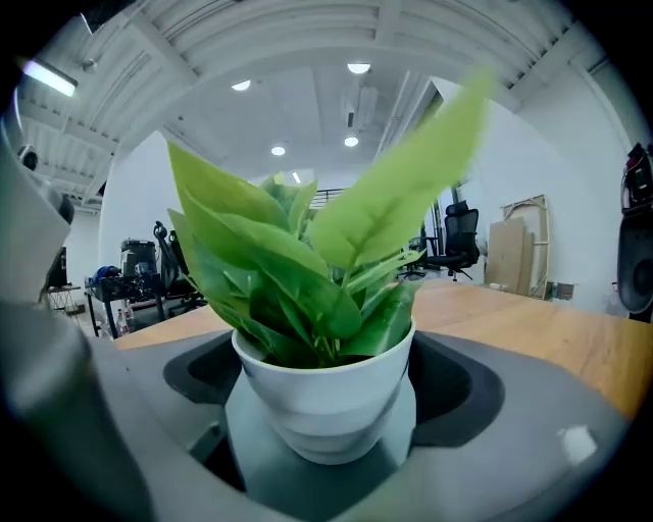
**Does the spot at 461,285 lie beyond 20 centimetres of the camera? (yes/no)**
yes

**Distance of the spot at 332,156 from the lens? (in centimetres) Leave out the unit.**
597.5

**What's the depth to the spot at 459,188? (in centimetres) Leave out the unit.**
264.4

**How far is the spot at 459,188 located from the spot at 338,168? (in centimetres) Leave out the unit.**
515.2

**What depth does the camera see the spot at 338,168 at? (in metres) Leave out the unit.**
6.414

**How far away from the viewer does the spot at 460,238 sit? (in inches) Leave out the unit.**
60.3

